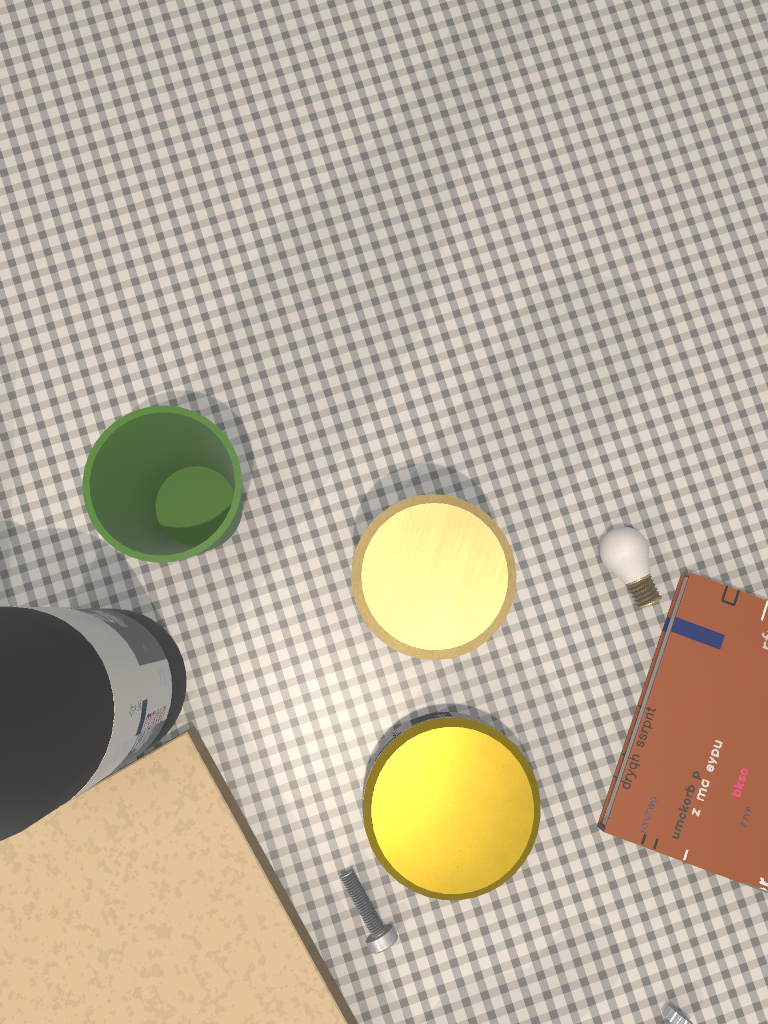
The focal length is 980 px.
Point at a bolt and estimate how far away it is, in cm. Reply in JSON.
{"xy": [369, 915], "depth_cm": 48.1}
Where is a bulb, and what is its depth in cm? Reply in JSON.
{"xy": [630, 563], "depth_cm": 49.0}
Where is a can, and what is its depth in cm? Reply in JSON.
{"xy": [450, 806], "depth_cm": 46.3}
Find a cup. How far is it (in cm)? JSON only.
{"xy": [163, 485], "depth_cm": 50.6}
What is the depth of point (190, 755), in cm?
47.3
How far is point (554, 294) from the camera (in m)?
0.526
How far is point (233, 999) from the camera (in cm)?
46.2
